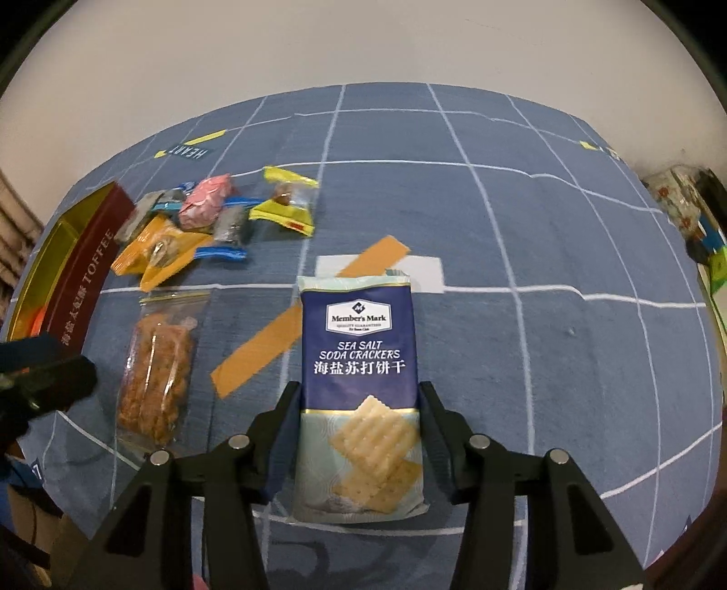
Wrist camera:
- To help someone find the pink packet at x=200, y=209, should I tell them to look right of the navy soda cracker pack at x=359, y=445 in the image?
= no
- To avoid crossing, the arm entering from the image's right edge should take which object, the navy soda cracker pack or the pink packet at x=200, y=209?
= the navy soda cracker pack
- If a portrait-mode effect kept the foreground crisp and blurred the background, which of the navy soda cracker pack or the pink packet at x=200, y=209 would end up blurrier?
= the pink packet
- If this were one lens of a stereo pair, which would show the smaller disparity between left and right images: the pink packet at x=200, y=209 or the navy soda cracker pack?
= the pink packet
